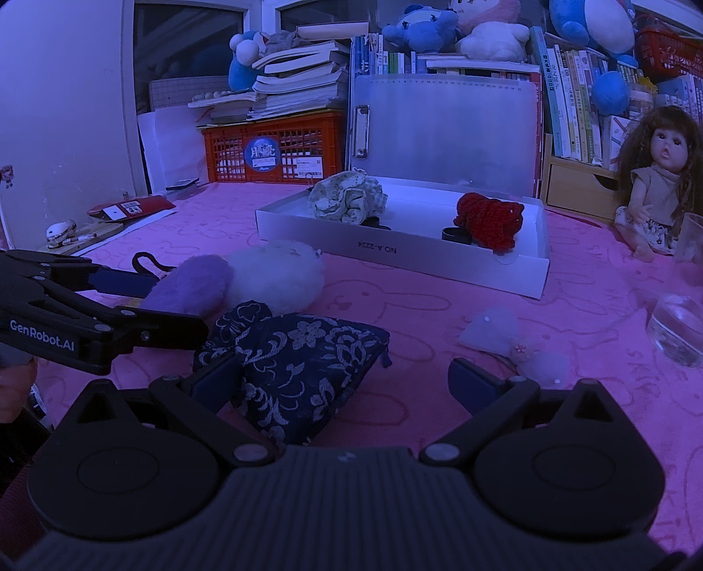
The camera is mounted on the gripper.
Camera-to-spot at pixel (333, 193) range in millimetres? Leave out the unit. 369
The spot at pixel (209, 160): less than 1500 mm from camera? yep
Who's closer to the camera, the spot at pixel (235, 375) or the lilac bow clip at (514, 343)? spot at pixel (235, 375)
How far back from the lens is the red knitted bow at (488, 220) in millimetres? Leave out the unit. 296
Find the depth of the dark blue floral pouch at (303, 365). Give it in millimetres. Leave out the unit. 126
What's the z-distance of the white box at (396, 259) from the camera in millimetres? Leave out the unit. 285
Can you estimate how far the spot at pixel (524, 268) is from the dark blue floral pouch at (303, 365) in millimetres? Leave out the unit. 191
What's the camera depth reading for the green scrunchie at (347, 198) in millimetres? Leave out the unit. 349
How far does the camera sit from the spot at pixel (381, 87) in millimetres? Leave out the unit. 505
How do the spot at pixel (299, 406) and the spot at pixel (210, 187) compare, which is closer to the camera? spot at pixel (299, 406)
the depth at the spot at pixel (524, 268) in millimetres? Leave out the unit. 228
